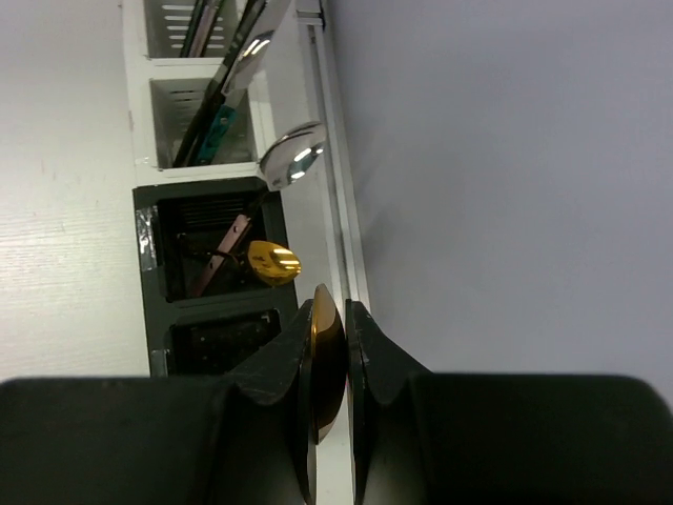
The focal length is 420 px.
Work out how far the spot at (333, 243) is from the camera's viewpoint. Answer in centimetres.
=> 47.4 cm.
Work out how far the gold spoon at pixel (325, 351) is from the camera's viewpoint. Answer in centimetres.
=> 12.0 cm.
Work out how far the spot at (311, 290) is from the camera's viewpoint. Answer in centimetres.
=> 45.0 cm.
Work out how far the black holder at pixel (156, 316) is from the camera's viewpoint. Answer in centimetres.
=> 28.3 cm.
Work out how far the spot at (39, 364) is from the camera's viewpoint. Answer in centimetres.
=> 37.4 cm.
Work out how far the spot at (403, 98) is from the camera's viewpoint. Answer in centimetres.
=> 38.7 cm.
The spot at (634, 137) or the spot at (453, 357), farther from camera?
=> The spot at (453, 357).
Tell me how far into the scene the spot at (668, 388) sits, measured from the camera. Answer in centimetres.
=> 17.7 cm.
